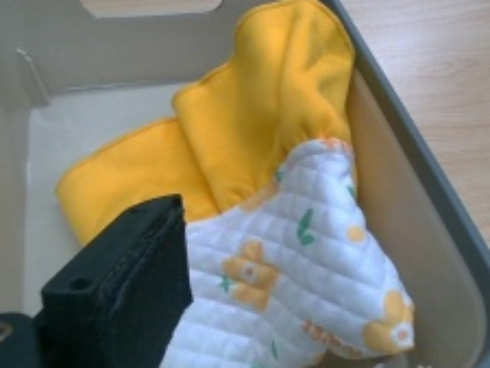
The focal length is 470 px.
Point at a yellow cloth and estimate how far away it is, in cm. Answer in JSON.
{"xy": [264, 103], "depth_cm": 21.3}
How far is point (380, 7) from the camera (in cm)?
44.0
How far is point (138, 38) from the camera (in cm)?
30.1
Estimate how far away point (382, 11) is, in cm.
43.6
